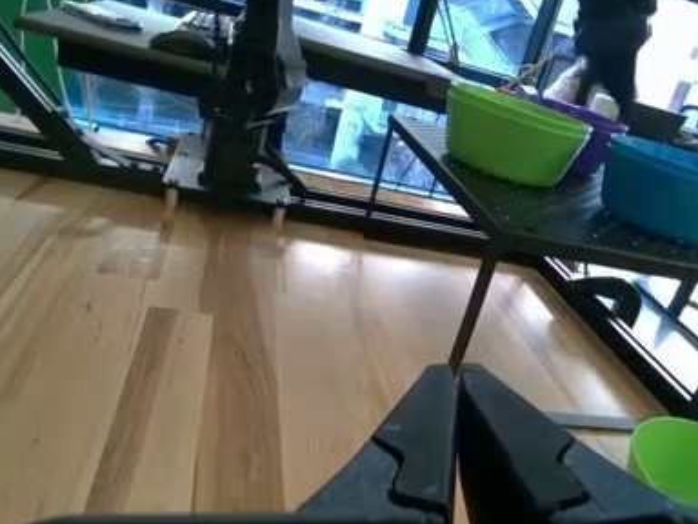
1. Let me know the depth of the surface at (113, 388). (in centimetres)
34.5
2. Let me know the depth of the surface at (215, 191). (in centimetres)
62.0
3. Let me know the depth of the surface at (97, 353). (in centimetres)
37.0
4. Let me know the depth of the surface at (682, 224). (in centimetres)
40.2
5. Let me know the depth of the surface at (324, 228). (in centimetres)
65.8
